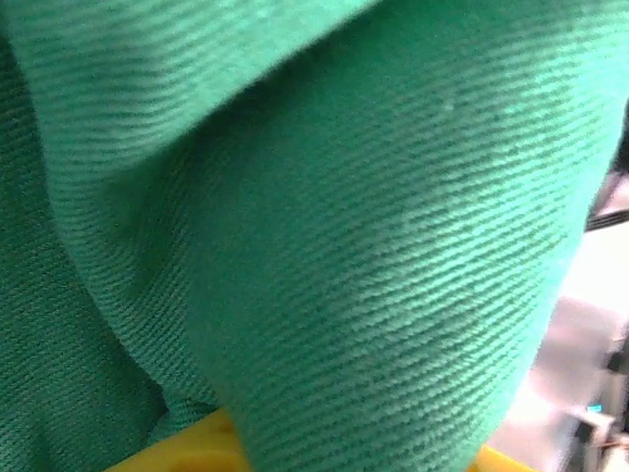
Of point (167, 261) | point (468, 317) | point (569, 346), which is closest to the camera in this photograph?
point (468, 317)

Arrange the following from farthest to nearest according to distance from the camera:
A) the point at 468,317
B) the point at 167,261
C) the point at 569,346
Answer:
the point at 569,346 → the point at 167,261 → the point at 468,317

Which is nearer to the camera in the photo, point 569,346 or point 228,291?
point 228,291

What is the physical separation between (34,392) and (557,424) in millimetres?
601

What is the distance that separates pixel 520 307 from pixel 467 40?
3.1 centimetres

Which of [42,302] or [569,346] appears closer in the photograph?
[42,302]

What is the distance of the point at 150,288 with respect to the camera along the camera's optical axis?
7.8 centimetres

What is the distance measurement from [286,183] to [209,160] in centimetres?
1.4

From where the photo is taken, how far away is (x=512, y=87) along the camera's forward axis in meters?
0.056

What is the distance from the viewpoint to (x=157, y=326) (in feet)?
0.259

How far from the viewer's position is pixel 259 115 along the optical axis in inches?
2.54

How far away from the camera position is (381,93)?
0.058m

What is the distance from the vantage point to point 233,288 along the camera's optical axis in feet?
0.208

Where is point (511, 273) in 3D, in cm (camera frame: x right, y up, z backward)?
(2.3, -0.4, -5.7)

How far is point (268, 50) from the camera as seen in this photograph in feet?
0.184

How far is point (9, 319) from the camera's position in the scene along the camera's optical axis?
0.091 metres

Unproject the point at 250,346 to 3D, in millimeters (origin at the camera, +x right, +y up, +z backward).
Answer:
(-8, -13, -60)

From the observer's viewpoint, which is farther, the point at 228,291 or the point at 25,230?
the point at 25,230

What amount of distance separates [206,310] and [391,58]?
0.040m

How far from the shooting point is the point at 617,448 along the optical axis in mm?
780

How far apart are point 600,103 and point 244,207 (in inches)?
1.77

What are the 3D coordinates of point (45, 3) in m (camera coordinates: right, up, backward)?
(-0.025, 0.022, -0.047)
